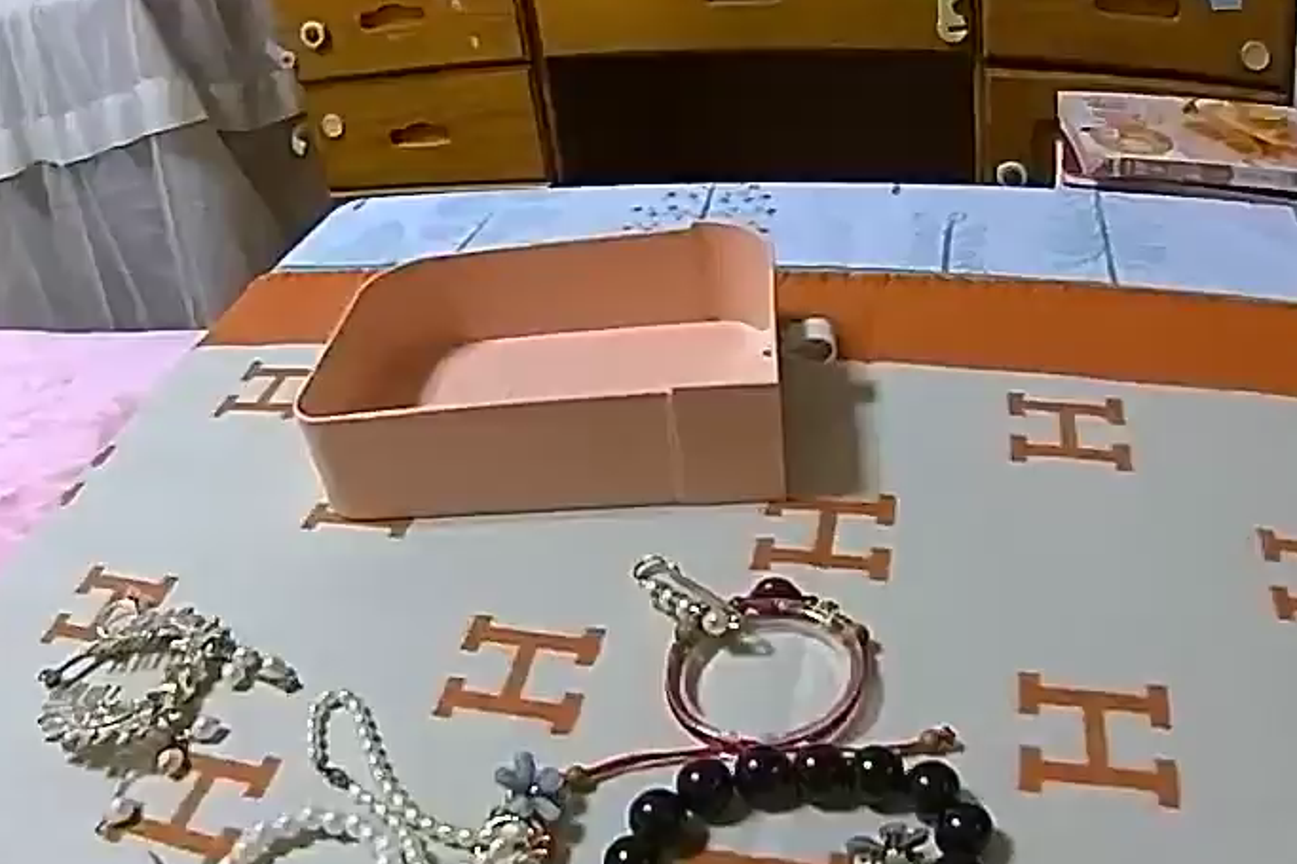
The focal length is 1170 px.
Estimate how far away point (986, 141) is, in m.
1.153
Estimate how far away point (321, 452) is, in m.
0.415
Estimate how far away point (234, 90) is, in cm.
138.6
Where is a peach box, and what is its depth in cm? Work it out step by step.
Position in the image: (561, 340)
Edge pixels: (304, 385), (778, 360)
Apparent size = √((778 - 304)² + (385 - 360)²) = 475 px
True size ≈ 19.1 cm
Depth = focal length × true size / apparent size = 1170 × 19.1 / 475 = 47.0 cm
